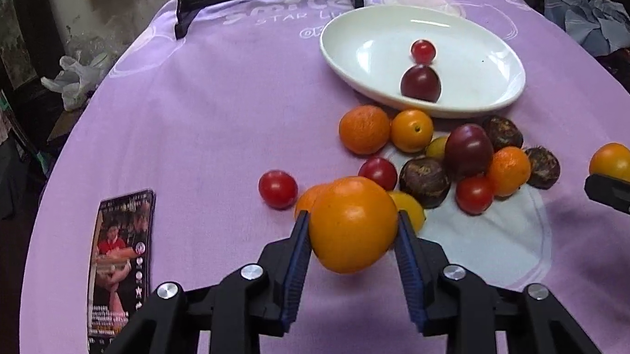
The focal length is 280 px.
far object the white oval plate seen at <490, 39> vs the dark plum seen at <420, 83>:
The white oval plate
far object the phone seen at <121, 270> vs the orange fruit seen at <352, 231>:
The phone
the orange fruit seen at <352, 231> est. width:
4 cm
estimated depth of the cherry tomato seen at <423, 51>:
32 cm
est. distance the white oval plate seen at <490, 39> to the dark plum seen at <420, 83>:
20 cm
